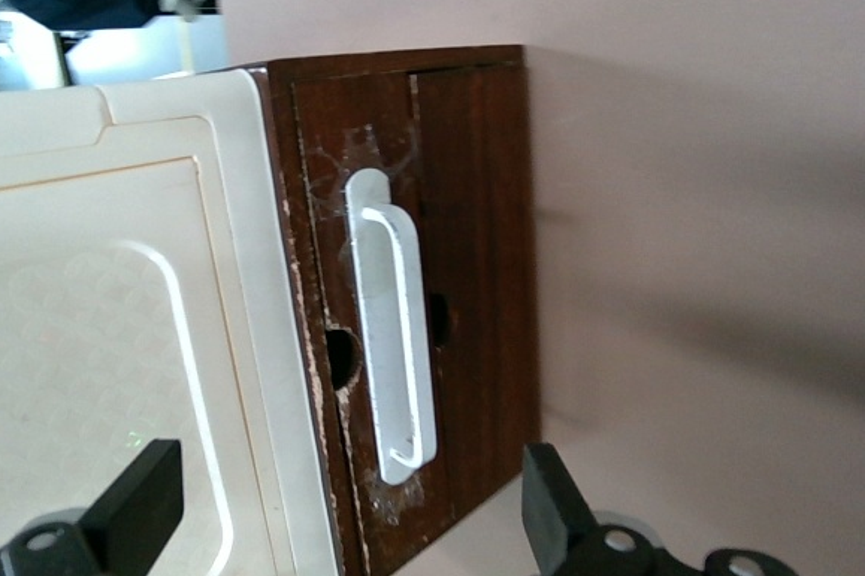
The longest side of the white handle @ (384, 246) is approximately 19.0 cm.
